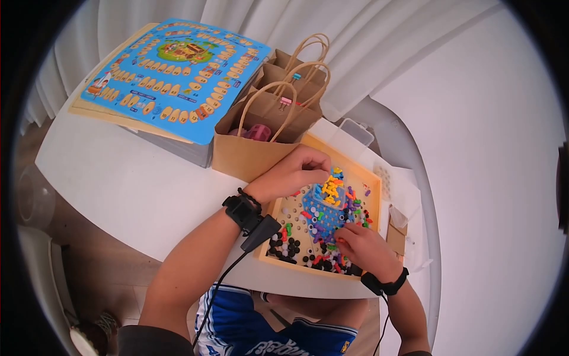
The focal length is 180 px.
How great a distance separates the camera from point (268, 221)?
278 mm

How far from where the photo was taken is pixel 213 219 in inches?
9.60

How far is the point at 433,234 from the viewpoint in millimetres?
1146

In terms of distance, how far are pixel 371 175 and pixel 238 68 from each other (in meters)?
0.446

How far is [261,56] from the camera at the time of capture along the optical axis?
28.9cm

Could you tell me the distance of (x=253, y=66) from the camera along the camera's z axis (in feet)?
0.895

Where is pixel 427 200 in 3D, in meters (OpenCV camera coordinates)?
(1.174, 0.108, 1.262)

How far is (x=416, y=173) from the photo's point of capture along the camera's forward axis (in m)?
1.393

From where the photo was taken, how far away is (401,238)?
1.744 ft

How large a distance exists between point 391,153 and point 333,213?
1.654 meters

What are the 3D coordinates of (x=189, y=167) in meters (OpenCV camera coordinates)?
(-0.181, -0.037, 0.287)

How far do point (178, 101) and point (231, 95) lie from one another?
0.079m

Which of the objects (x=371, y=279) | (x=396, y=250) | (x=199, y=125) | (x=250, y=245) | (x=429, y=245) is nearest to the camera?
(x=199, y=125)

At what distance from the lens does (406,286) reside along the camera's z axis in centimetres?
28.2

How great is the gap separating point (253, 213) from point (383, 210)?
17.45 inches

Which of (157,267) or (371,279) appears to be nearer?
(157,267)

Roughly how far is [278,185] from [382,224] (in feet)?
1.355

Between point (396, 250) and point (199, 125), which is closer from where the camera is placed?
point (199, 125)

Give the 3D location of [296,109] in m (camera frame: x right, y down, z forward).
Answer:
(0.007, -0.121, 0.266)

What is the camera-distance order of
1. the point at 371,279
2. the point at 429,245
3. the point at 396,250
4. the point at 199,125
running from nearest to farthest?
1. the point at 199,125
2. the point at 371,279
3. the point at 396,250
4. the point at 429,245

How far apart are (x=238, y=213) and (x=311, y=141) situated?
0.254m

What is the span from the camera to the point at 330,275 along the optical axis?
351 millimetres
